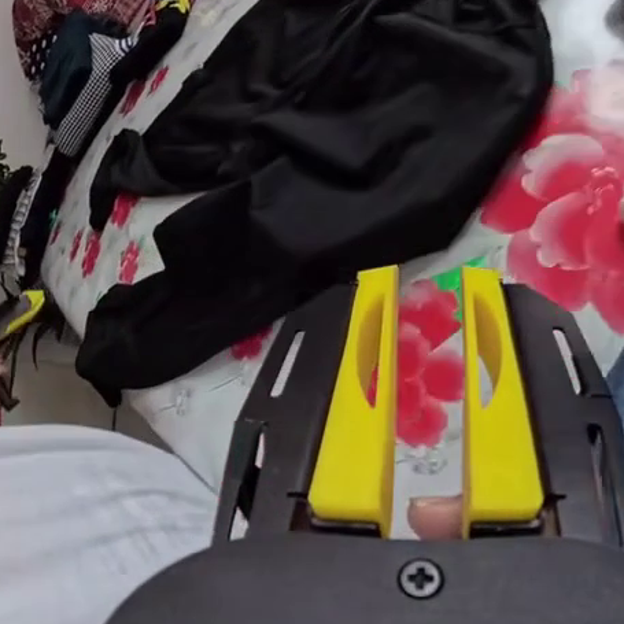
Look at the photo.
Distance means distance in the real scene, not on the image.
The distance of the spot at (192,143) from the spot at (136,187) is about 13.4 cm.
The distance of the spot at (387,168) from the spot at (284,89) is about 18.0 cm.
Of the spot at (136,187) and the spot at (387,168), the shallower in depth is the spot at (387,168).
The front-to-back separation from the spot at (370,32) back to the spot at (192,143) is 18.5 cm.
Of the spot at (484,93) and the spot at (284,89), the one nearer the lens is the spot at (484,93).
